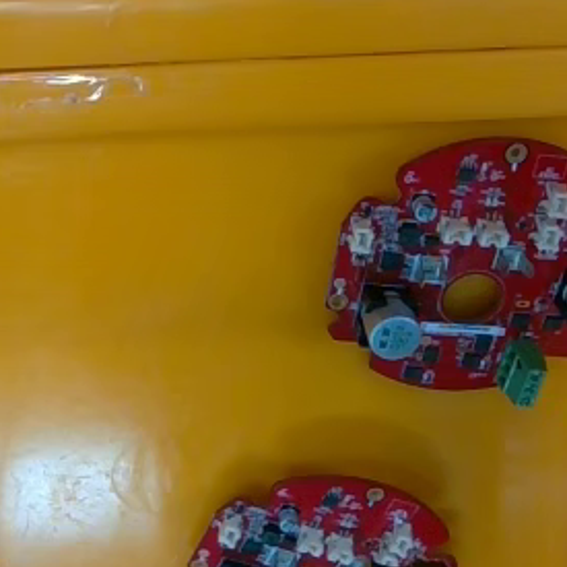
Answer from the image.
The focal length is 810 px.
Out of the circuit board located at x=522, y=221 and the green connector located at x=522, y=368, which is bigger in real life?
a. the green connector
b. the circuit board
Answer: b
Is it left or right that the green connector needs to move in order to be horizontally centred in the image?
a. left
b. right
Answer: a
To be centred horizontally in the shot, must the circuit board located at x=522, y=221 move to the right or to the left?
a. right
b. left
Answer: b
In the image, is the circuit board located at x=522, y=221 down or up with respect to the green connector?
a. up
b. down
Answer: a
